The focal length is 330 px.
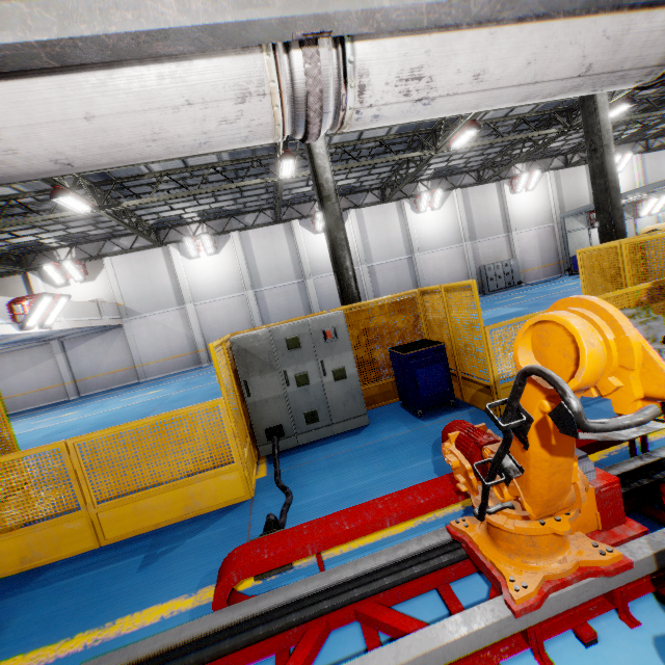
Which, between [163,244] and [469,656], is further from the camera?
[163,244]

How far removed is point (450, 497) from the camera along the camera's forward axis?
9.50 feet

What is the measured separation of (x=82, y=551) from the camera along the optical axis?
14.2 feet

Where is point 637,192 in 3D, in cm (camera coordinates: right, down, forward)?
(1737, -796, 1894)

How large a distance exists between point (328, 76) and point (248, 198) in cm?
2015

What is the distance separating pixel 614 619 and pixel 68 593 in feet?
16.6

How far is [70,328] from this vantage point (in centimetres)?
1536

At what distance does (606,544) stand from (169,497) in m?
4.71

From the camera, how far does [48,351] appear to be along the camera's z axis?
2041 cm

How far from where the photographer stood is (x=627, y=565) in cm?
210

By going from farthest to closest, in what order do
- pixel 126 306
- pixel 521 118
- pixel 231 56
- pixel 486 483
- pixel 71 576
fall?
pixel 126 306
pixel 521 118
pixel 71 576
pixel 486 483
pixel 231 56

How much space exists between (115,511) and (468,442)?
460 centimetres

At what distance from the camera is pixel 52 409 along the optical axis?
18.0 meters

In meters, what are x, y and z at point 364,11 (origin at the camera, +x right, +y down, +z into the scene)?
(0.11, -1.08, 1.12)

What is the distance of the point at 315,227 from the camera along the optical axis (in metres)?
22.6

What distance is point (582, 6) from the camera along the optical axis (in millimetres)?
1338

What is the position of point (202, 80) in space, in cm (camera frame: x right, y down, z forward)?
(-47, -90, 119)

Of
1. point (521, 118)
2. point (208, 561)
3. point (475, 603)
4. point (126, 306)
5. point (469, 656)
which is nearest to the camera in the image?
point (469, 656)

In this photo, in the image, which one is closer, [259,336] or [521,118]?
[259,336]

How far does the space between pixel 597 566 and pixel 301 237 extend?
22.0 m

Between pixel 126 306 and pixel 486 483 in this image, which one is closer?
pixel 486 483

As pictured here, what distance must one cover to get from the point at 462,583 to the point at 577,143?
103 ft

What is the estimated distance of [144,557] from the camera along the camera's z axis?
3951 millimetres
